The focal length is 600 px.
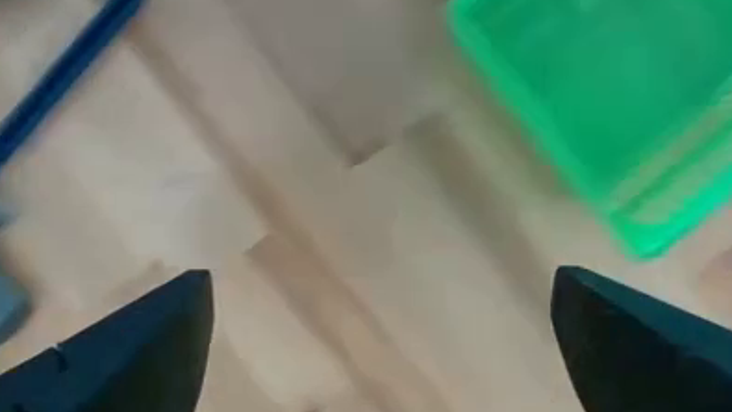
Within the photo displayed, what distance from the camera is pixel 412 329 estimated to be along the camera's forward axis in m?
0.264

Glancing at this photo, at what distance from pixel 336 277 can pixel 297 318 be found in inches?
0.95

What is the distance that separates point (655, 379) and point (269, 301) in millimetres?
194

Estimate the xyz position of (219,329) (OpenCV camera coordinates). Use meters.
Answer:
(-0.063, 0.053, 0.256)

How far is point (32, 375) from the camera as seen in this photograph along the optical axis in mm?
66

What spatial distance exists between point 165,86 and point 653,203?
20.2cm

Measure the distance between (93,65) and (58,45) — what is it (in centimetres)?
1.6

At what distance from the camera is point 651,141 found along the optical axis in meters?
0.267

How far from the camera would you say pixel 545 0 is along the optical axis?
258mm

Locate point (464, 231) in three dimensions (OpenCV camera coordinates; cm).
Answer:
(4.2, 1.1, 26.3)

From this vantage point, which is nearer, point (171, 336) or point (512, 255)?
point (171, 336)

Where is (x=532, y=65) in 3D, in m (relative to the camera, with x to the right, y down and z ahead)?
(0.071, -0.060, 0.260)

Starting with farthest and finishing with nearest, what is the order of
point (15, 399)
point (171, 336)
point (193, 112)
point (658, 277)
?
1. point (658, 277)
2. point (193, 112)
3. point (171, 336)
4. point (15, 399)

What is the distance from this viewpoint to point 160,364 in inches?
3.16

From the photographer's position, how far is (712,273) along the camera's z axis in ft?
0.904

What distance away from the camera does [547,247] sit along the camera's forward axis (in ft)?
0.878

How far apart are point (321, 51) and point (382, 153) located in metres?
0.050

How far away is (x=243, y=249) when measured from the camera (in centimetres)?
25.5

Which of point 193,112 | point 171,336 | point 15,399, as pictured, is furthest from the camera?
point 193,112

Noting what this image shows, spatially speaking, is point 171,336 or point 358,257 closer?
point 171,336

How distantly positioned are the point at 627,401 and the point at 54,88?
23.3 cm

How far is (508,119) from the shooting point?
262mm
